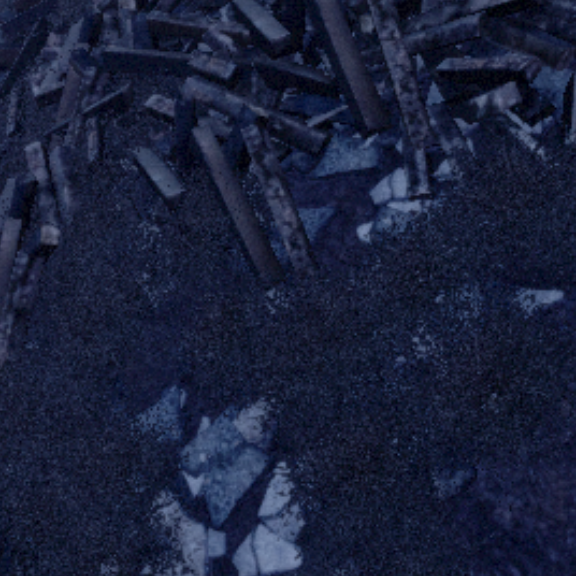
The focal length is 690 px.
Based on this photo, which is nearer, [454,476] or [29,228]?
[454,476]

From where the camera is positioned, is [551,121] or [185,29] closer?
[551,121]

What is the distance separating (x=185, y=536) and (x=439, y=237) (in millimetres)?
2716

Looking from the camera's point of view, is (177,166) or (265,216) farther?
(177,166)

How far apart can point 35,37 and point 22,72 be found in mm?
554

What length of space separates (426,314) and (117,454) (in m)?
2.55

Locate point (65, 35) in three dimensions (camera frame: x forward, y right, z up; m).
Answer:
(9.42, -3.25, 3.69)

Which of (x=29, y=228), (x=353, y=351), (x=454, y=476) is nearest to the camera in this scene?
(x=454, y=476)

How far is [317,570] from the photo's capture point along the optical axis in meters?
4.41

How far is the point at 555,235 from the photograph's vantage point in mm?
4610

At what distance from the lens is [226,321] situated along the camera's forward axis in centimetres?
525

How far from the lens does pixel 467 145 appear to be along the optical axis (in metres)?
5.37

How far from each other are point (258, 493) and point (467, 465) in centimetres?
143

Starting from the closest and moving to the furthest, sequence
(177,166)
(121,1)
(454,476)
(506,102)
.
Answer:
(454,476), (506,102), (177,166), (121,1)

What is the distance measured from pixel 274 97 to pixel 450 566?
445cm

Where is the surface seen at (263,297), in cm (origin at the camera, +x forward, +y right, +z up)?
(511, -21, -5)

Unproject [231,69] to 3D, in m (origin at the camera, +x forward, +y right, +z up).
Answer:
(6.83, -0.61, 2.23)

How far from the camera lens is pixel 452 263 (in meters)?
4.68

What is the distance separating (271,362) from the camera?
496cm

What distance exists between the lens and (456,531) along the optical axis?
421cm

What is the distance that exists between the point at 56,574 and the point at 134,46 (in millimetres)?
5694

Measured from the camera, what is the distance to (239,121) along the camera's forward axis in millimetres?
6093

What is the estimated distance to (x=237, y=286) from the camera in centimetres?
589
